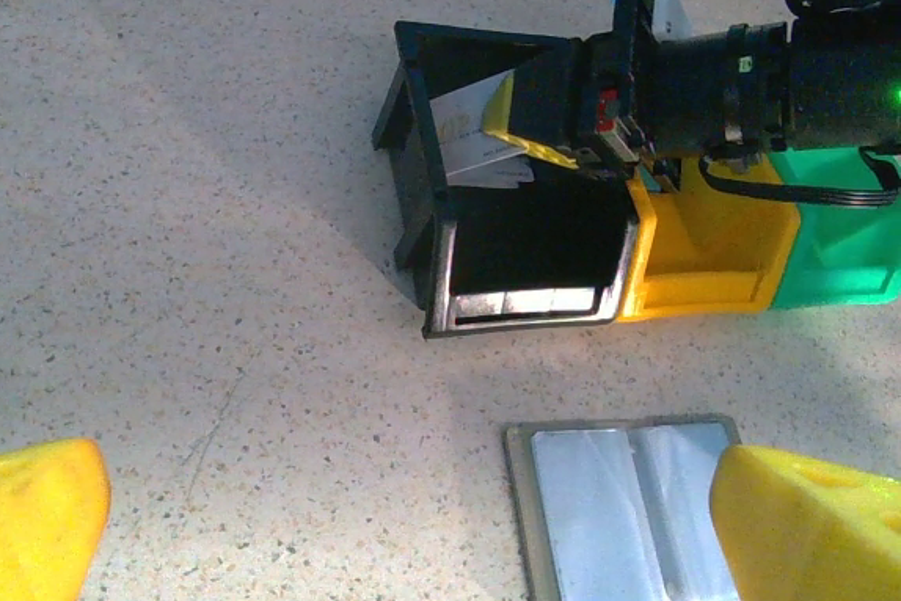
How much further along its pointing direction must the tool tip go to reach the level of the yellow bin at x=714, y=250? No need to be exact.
about 0.32m
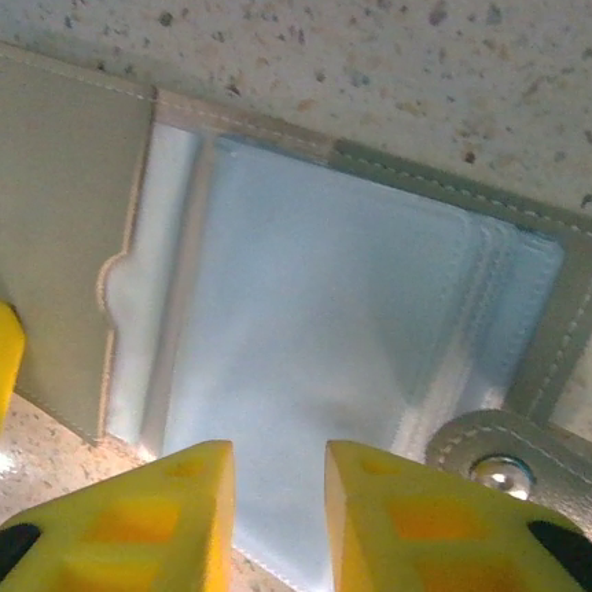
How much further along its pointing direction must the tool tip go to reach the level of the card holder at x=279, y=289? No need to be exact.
about 0.04m
